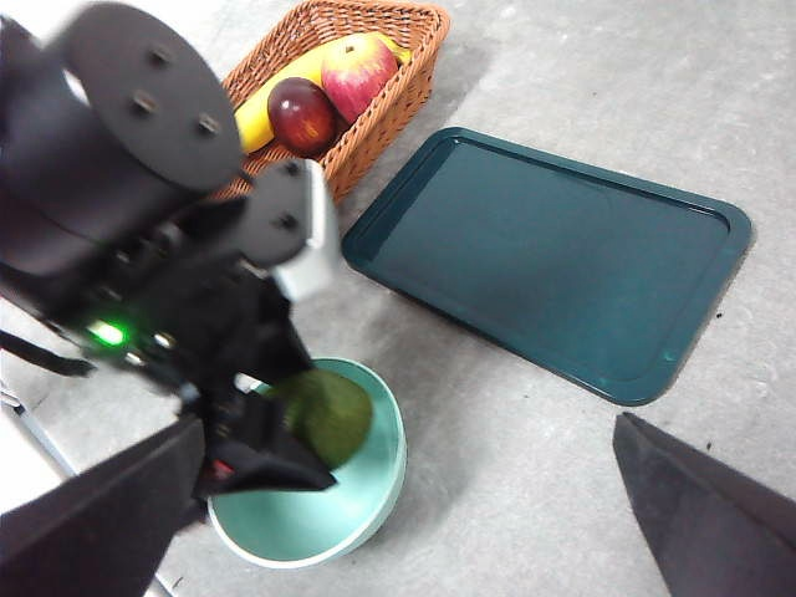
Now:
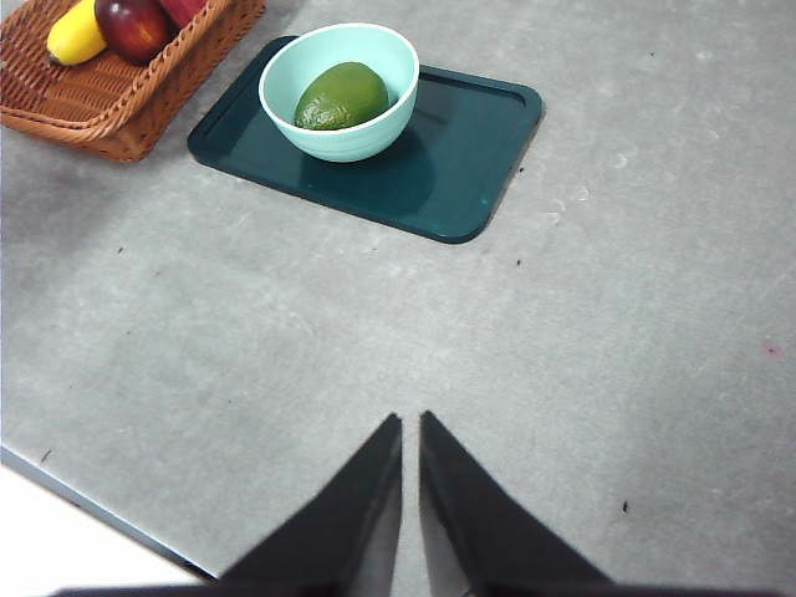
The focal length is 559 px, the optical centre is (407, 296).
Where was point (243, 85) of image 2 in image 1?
[401, 182]
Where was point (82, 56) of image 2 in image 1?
[253, 146]
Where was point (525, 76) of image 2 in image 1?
[730, 187]
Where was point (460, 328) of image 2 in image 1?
[625, 526]
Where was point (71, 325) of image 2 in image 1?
hidden
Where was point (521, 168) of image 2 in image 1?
[719, 313]
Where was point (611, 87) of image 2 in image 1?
out of view
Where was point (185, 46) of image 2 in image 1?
[348, 149]
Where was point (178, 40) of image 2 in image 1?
[341, 144]
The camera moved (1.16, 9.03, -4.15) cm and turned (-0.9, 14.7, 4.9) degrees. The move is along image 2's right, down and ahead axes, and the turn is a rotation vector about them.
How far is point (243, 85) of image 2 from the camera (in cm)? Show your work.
Same point in image 1: (401, 182)
Lens distortion: small
With the camera's turn undone = (401, 182) rotated by (0.9, -14.7, -4.9) degrees = (243, 175)
Shift in y = 175 − 85 = 90 px
Pixels from centre = 175 − 296 = -121 px
Depth = (focal length × move down − pixels from centre × move ahead) ÷ shift = (559 × 9.03 − (-121) × (-4.15)) ÷ 90 = (5047.77 − 502.15) ÷ 90 = 4545.62 ÷ 90 = 50.5 cm
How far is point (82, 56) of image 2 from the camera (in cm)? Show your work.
Same point in image 1: (253, 146)
Lens distortion: small
With the camera's turn undone = (253, 146) rotated by (0.9, -14.7, -4.9) degrees = (67, 140)
Shift in y = 140 − 56 = 84 px
Pixels from centre = 140 − 296 = -156 px
Depth = (focal length × move down − pixels from centre × move ahead) ÷ shift = (559 × 9.03 − (-156) × (-4.15)) ÷ 84 = (5047.77 − 647.4) ÷ 84 = 4400.37 ÷ 84 = 52.4 cm
